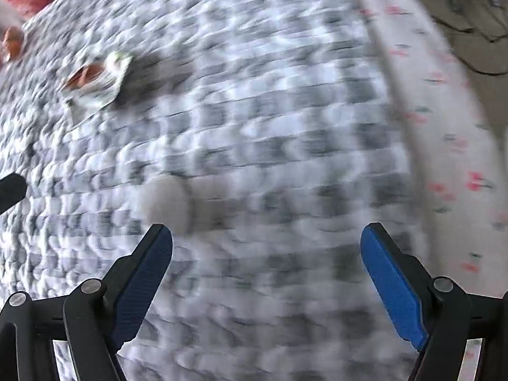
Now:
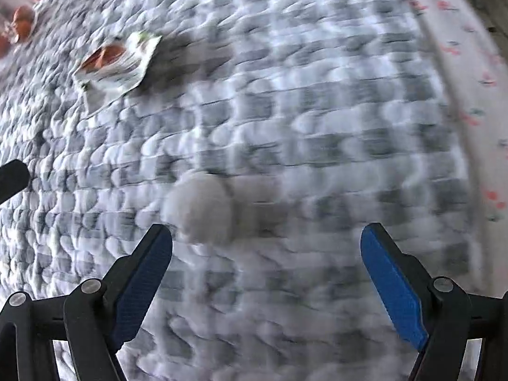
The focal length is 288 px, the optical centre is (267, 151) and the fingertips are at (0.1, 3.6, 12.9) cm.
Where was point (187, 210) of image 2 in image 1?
[151, 207]
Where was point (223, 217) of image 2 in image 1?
[182, 213]
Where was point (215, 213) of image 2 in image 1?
[175, 209]
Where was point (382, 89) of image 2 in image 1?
[324, 94]
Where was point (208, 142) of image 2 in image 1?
[171, 149]
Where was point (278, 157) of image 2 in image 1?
[229, 159]
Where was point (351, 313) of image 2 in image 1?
[295, 298]
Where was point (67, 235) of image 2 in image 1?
[55, 235]
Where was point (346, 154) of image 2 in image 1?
[289, 154]
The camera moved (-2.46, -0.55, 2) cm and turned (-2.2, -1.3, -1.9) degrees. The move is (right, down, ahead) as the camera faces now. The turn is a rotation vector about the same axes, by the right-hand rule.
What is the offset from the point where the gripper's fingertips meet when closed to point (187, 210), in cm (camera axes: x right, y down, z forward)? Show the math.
Same point in image 1: (151, 207)
Lens distortion: too large to triangulate
Depth by eye ~ 13.1 cm
Right of the camera ~ -3.8 cm
Down from the camera ~ 2.8 cm
From the fingertips = (right, down, depth) - fingertips = (-3.8, 2.8, 13.1) - (0.1, 3.6, 12.9) = (-3.9, -0.8, 0.2) cm
If I closed now, would that point be between the fingertips? maybe
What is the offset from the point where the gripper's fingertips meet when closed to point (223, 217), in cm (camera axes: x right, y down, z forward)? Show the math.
Same point in image 1: (182, 213)
Lens distortion: too large to triangulate
Depth by eye ~ 14.0 cm
Right of the camera = (x - centre x) * depth / focal length = (223 - 267) * 14.0 / 288 = -2.1 cm
Down from the camera = (y - centre y) * depth / focal length = (217 - 151) * 14.0 / 288 = 3.2 cm
From the fingertips = (right, down, depth) - fingertips = (-2.1, 3.2, 14.0) - (0.1, 3.6, 12.9) = (-2.2, -0.4, 1.1) cm
If I closed now, would that point be between the fingertips? maybe
